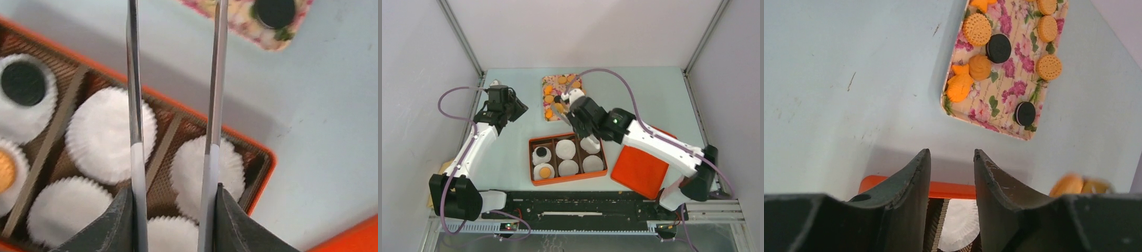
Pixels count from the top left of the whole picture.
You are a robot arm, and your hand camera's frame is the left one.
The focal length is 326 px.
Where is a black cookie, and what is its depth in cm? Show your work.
Position in the image: (22, 82)
Opposite edges: (1, 84), (45, 84)
Span in pixels = 45 - 1 = 44 px
Actual span ≈ 4.5 cm
Depth = focal length × actual span / span in pixels = 326 × 4.5 / 44 = 33.3 cm
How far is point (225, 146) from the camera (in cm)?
35.3
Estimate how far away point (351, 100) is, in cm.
38.0
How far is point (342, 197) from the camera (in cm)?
38.8
